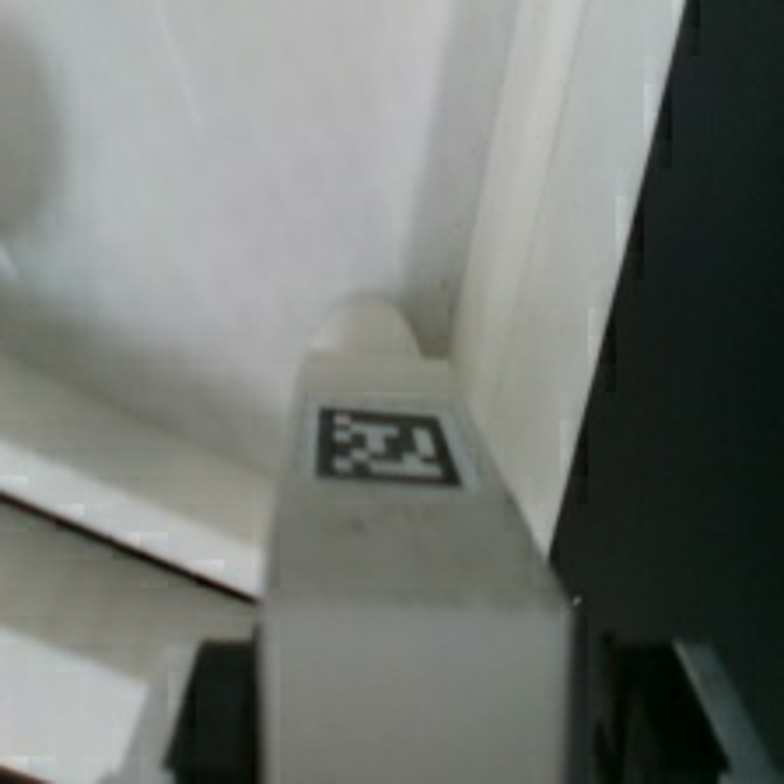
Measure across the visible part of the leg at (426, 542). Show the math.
Real size: about 3.3 cm
Edges: (271, 542), (530, 542)
Apparent size = 530 - 271 = 259 px
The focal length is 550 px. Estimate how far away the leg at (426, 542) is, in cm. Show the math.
Depth = focal length * real size / apparent size = 550 * 3.3 / 259 = 7.0 cm
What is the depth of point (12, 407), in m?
0.119
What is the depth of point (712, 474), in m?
0.166
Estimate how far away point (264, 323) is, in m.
0.138
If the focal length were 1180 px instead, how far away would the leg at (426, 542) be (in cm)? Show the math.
Depth = focal length * real size / apparent size = 1180 * 3.3 / 259 = 15.0 cm
